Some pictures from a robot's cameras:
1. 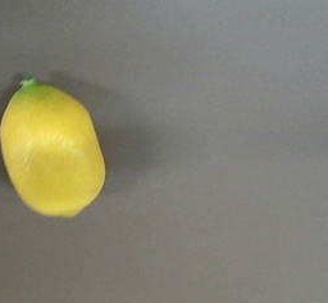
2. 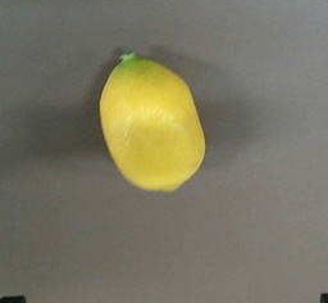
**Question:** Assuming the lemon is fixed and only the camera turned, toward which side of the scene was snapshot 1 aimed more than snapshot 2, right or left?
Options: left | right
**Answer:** right

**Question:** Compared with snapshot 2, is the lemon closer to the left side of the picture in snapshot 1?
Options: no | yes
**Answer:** yes

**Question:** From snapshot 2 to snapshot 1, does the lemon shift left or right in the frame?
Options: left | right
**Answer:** left

